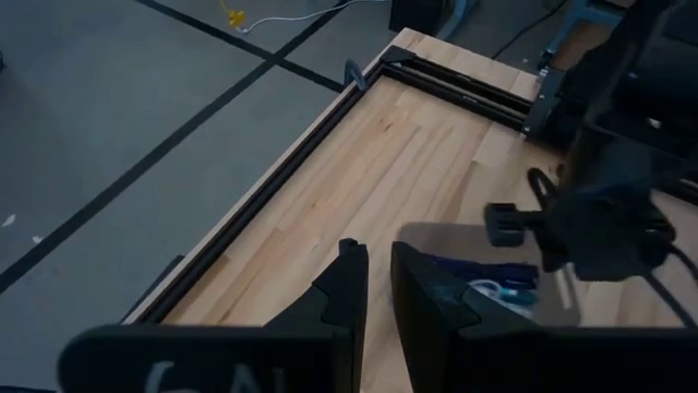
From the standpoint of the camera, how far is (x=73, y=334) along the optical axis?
4.305 feet

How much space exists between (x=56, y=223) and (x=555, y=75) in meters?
1.972

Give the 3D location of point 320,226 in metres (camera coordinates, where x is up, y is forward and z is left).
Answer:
(-0.042, 0.556, 0.049)

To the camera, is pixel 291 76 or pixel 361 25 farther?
pixel 361 25

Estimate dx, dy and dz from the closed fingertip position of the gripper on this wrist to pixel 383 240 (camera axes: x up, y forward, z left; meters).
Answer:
(-0.044, 0.435, -0.039)

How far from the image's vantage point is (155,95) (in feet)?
6.635

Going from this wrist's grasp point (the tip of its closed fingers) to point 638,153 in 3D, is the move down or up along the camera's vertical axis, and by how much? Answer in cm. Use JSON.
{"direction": "up", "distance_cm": 5.4}

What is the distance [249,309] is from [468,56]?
2.289 ft

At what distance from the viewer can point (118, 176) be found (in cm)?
170.6

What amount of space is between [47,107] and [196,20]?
42.79 inches

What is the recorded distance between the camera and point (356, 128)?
0.673 metres

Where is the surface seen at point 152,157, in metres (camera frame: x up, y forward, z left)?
(0.213, 1.775, 1.009)

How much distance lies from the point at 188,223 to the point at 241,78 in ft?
3.297

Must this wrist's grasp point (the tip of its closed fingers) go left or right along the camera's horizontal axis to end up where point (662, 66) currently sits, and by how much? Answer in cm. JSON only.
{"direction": "right", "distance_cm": 21.1}

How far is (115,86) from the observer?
2053 millimetres

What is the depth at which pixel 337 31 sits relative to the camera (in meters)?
2.428

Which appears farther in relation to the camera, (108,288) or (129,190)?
(129,190)

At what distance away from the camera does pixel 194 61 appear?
2.193 metres

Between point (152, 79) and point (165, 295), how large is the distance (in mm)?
2058

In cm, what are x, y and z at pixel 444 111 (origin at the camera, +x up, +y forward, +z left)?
(17.6, 70.6, -18.6)

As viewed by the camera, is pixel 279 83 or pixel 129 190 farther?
pixel 279 83

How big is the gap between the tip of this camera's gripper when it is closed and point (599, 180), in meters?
0.248

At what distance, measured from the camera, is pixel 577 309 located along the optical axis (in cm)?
49.6

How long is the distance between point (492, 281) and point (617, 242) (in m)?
0.207

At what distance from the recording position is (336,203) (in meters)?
0.580

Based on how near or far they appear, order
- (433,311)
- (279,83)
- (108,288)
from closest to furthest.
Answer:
1. (433,311)
2. (108,288)
3. (279,83)

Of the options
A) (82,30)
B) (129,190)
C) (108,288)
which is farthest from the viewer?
(82,30)
